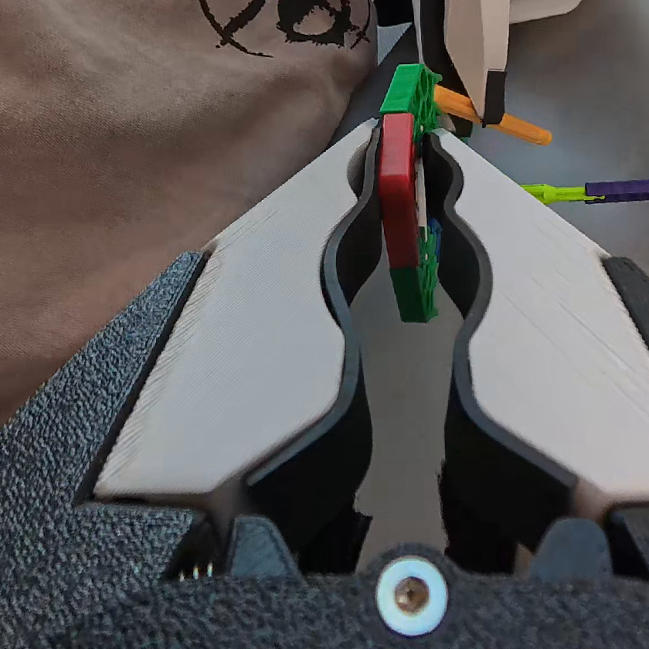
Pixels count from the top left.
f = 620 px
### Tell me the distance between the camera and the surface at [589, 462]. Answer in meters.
0.067 m

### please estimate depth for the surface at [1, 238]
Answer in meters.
0.285 m

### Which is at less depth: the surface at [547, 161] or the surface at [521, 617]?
the surface at [521, 617]

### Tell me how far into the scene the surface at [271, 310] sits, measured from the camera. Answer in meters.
0.089 m

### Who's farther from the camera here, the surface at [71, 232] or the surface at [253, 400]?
the surface at [71, 232]

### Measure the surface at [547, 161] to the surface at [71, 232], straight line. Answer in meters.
0.219 m

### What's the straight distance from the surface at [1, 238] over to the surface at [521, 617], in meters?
0.282 m

